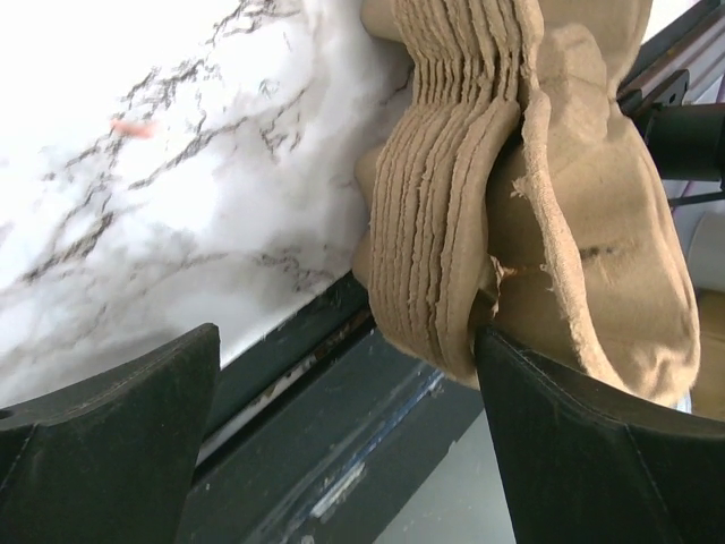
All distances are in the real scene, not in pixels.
How distant is the spot at pixel 120,27 from the spot at pixel 218,451?
Answer: 16.2 centimeters.
Compute the depth of the spot at pixel 331,390 in camera coordinates.
Answer: 22.2 centimeters.
I need to know which of the spot at pixel 195,427 and the spot at pixel 218,451 is farther from the camera.
Answer: The spot at pixel 218,451.
What depth would a depth sensor at the camera report for the spot at pixel 94,213?
Answer: 13.7 centimeters.
Any idea how far the spot at pixel 94,213 is from the spot at pixel 331,390?
Answer: 13.3 centimeters.
